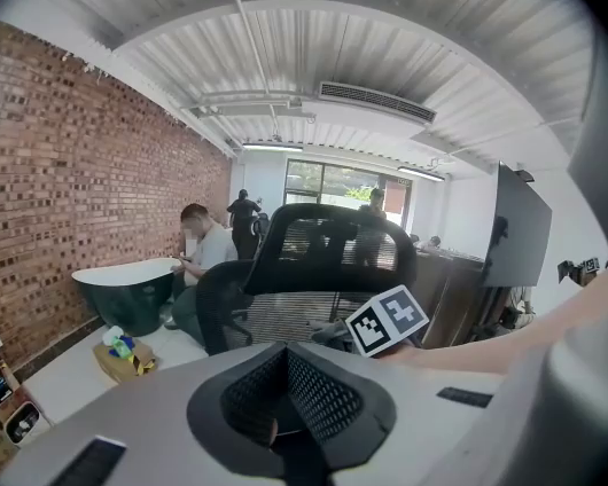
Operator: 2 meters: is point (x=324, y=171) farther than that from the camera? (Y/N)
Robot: Y
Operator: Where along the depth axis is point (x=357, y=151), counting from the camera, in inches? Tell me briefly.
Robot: Point (x=357, y=151) lies at roughly 143.4 inches from the camera.
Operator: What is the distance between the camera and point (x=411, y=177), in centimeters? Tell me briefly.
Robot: The distance between the lens and point (x=411, y=177) is 393.4 centimeters.
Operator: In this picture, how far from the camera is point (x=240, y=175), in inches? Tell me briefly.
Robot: Point (x=240, y=175) sits 153.0 inches from the camera.
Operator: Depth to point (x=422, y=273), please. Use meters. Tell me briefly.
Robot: The camera sees point (x=422, y=273) at a depth of 1.099 meters.
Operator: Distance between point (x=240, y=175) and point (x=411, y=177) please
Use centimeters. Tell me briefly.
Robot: The distance of point (x=240, y=175) from point (x=411, y=177) is about 424.8 centimeters.
